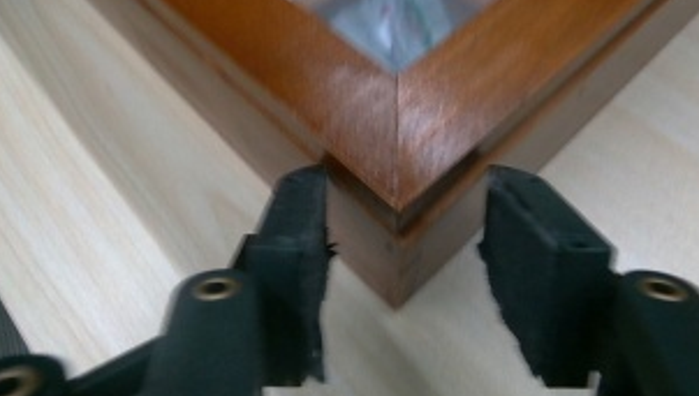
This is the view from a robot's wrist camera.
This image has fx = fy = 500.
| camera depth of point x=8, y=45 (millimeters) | 198 |
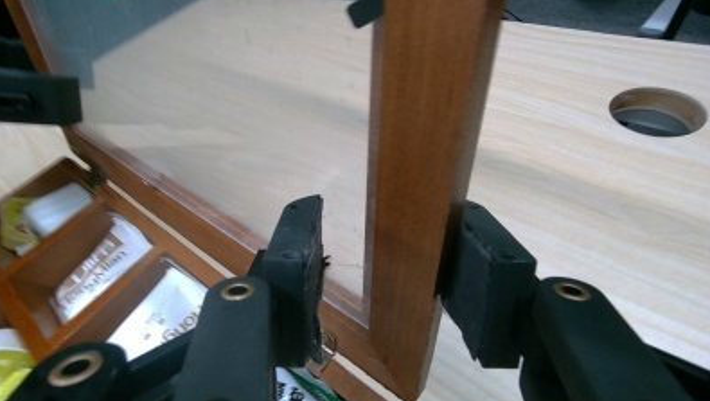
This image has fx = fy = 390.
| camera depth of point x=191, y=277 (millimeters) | 169 |
